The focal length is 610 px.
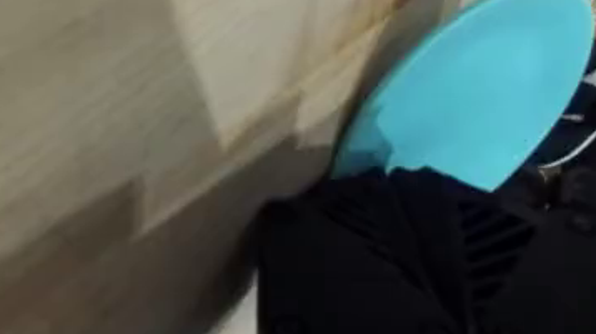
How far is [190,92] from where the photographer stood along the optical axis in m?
0.10

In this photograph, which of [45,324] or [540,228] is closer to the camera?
[45,324]

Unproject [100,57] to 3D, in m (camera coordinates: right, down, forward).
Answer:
(-0.025, -0.014, 0.074)

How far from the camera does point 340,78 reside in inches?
6.59

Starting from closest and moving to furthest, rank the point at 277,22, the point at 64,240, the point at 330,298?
the point at 64,240 → the point at 277,22 → the point at 330,298

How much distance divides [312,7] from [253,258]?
0.08 meters

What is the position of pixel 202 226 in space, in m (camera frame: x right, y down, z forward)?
(-0.020, 0.013, 0.127)

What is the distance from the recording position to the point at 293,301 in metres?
0.14

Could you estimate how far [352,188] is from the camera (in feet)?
0.57

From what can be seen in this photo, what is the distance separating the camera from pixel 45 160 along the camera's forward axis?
0.07 m

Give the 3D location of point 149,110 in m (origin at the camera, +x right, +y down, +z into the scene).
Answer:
(-0.022, -0.008, 0.089)

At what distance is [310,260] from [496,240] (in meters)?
0.05

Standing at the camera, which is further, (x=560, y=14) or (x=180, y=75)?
(x=560, y=14)

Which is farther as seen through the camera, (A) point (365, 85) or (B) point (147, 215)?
(A) point (365, 85)

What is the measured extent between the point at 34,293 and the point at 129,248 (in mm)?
21

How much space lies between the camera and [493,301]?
141 millimetres

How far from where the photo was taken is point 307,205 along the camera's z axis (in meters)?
0.16

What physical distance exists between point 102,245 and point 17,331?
0.02 meters

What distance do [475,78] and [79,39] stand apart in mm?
158

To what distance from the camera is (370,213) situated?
16.8 centimetres

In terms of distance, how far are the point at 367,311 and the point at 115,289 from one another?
5.6cm

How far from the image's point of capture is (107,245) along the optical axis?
97 millimetres

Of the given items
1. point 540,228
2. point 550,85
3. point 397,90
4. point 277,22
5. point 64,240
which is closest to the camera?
point 64,240
